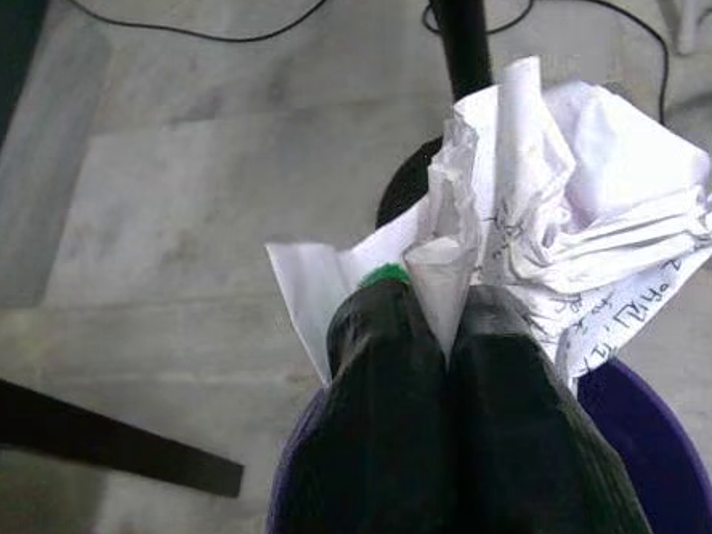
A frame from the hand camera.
| camera depth of the surface at (34, 170) | 1014 mm |
| the surface at (550, 149) distance to camera | 101 mm |
| more remote of the surface at (707, 440) and the surface at (26, 149) | the surface at (26, 149) |
| foreground pick, the surface at (124, 92) vs the surface at (470, 55) | the surface at (470, 55) |
| distance camera to the surface at (574, 106) | 110 mm |
